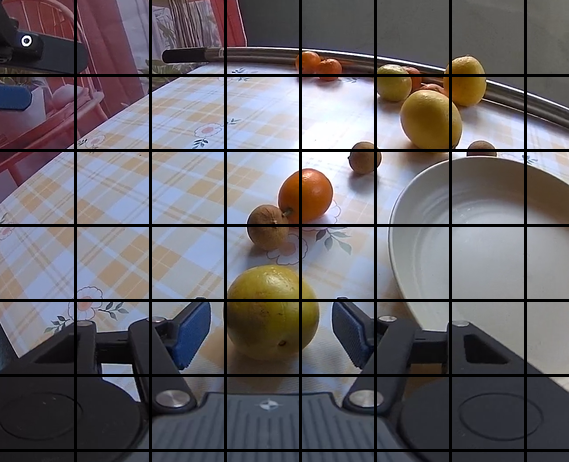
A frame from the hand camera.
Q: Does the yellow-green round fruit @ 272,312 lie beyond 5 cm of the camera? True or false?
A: true
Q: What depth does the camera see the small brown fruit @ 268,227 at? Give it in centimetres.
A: about 20.4 cm
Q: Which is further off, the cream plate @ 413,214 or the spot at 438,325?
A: the cream plate @ 413,214
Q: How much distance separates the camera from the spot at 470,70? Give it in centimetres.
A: about 30.9 cm
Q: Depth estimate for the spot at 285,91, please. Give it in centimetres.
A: about 40.3 cm
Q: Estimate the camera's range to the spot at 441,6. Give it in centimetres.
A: about 97.9 cm
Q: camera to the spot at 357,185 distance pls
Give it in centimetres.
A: about 25.5 cm
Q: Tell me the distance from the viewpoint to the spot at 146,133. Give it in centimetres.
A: about 36.1 cm
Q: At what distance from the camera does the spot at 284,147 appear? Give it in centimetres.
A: about 30.6 cm
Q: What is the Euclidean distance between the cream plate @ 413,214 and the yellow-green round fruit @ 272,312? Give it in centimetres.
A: about 12.8 cm
